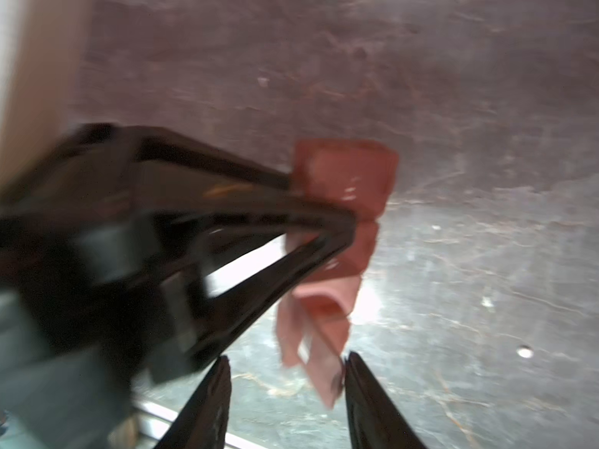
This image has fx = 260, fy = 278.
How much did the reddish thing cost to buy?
I can't tell that from the photo.
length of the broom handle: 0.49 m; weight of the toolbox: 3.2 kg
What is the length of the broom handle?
The broom handle is 0.49 m long.
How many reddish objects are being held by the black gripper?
There appears to be one reddish object in the gripper.
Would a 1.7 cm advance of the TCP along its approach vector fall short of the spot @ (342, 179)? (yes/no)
yes
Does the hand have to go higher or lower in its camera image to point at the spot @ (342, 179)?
up
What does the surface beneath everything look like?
A dark grey, marbled, shiny surface.
